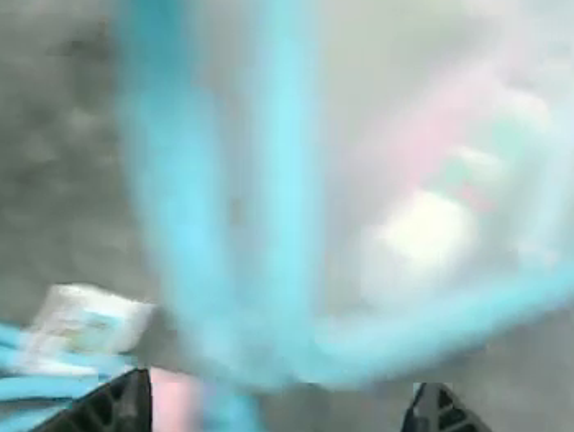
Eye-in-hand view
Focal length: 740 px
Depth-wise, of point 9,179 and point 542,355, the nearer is point 9,179.
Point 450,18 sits twenty-six centimetres from the camera.
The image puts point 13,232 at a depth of twenty centimetres.
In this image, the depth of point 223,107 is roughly twenty-two centimetres.
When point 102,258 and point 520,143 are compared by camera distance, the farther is point 520,143.
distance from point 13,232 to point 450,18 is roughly sixteen centimetres
